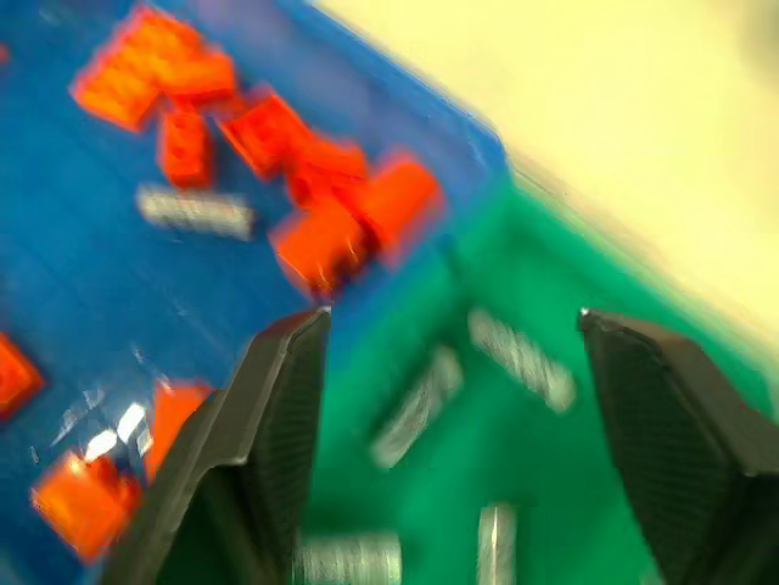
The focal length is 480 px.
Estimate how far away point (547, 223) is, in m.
0.169
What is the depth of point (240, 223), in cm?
20.6
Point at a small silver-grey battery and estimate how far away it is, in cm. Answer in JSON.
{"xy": [207, 212], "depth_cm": 20.5}
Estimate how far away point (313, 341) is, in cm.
8.8
